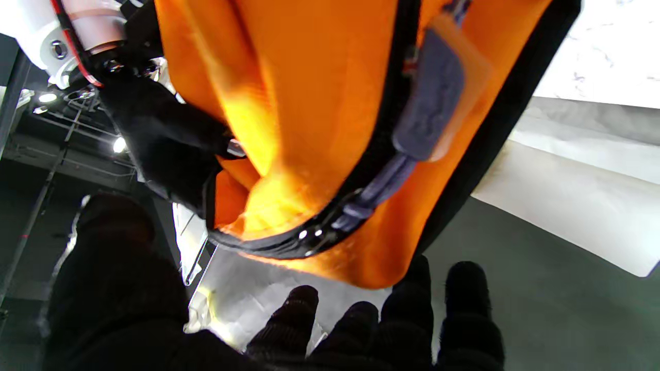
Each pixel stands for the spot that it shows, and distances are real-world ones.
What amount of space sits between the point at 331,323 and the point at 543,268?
48.5cm

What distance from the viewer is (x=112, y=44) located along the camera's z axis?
21.0 centimetres

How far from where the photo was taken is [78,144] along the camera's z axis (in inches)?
164.21

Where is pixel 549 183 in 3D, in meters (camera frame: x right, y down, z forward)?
(0.439, -0.026, 0.543)

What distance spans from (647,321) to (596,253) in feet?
0.369

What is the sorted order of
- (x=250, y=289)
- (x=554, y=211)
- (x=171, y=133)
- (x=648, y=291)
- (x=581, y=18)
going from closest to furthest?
(x=171, y=133) → (x=581, y=18) → (x=648, y=291) → (x=554, y=211) → (x=250, y=289)

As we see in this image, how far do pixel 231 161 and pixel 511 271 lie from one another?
1.838 ft

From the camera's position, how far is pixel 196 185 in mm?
226

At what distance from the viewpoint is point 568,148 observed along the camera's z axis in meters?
0.525

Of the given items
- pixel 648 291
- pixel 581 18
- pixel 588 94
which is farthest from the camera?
pixel 648 291

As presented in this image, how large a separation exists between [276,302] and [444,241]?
21.21 inches

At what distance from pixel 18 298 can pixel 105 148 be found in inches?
106.00

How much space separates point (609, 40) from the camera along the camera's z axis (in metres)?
0.261

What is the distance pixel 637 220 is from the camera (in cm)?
44.8

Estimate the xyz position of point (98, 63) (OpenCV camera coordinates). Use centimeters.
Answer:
(-17.1, -10.1, 21.0)

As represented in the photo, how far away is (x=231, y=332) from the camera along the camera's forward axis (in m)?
0.996

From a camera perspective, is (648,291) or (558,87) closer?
(558,87)

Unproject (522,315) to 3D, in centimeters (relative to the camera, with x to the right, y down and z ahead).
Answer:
(35.5, 21.1, 50.0)

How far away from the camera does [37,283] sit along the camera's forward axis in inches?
107.59

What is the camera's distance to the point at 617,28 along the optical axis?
0.245 m

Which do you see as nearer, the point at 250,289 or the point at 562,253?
the point at 562,253

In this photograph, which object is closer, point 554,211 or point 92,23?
point 92,23

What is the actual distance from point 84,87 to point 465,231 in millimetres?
645
